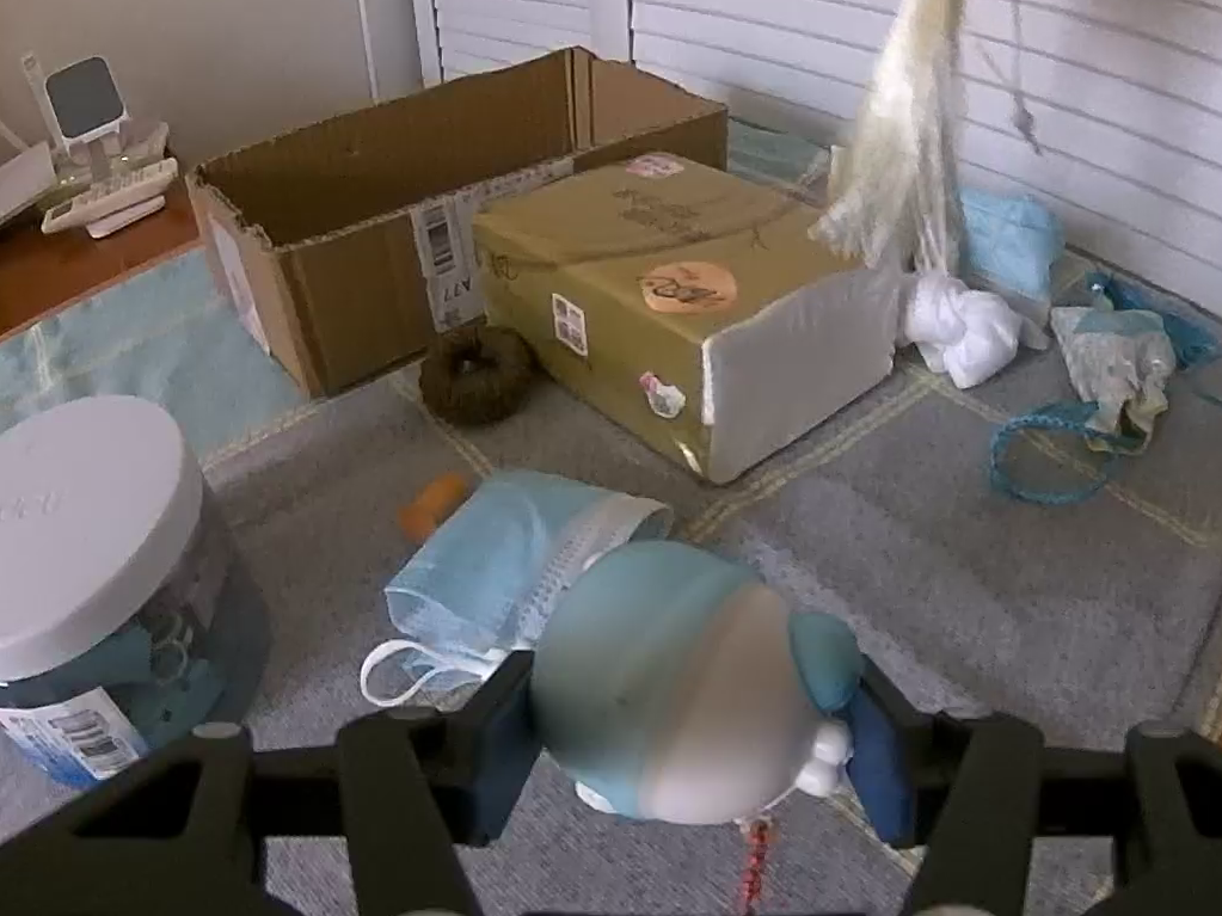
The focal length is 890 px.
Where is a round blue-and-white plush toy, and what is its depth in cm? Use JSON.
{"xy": [686, 695], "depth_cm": 12.4}
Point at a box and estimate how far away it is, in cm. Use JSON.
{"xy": [679, 291], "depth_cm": 27.2}
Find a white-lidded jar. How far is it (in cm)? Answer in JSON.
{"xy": [75, 577], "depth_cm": 17.3}
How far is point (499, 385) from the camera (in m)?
0.318
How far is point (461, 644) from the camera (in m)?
0.211
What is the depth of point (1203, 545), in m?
0.262
